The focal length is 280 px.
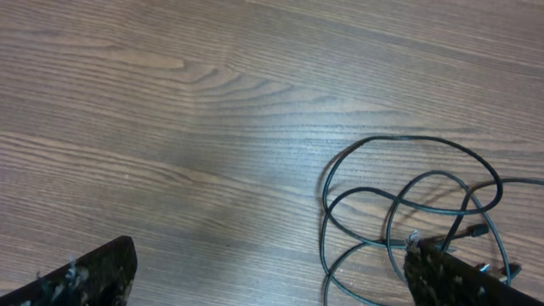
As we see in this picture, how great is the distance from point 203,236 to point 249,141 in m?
0.122

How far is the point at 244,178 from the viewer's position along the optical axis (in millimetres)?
323

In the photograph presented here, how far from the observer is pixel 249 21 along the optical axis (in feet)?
1.089

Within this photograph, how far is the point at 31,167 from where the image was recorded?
1.003 feet

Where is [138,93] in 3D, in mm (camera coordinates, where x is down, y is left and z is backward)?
(-70, 156, -318)

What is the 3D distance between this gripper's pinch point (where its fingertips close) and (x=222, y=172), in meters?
0.234

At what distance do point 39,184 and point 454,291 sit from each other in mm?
387

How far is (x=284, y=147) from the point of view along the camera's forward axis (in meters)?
0.328

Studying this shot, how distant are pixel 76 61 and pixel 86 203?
0.163m

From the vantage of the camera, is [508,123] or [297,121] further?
[508,123]

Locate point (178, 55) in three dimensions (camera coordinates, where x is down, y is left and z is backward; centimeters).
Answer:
(-11.5, 11.0, -32.3)

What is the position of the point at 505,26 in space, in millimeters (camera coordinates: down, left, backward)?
(-166, -304, -358)

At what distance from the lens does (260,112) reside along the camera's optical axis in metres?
0.328

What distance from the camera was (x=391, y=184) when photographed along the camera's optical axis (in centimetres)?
33.7

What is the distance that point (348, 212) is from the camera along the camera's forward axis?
331 millimetres

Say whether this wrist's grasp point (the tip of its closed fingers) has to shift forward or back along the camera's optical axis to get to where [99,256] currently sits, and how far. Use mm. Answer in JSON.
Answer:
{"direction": "back", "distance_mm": 18}

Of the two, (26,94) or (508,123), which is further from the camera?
(508,123)

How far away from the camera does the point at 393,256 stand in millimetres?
334

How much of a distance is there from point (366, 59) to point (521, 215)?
0.280m

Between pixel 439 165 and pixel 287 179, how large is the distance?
0.632 ft

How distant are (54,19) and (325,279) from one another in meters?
0.435

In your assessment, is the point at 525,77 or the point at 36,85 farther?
the point at 525,77

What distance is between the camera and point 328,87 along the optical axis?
0.336 meters

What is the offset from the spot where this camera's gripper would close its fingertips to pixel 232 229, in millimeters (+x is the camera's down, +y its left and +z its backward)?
(55, 46, -225)

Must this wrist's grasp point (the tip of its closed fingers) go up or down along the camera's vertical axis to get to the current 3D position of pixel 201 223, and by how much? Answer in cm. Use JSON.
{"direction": "down", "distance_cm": 4.6}
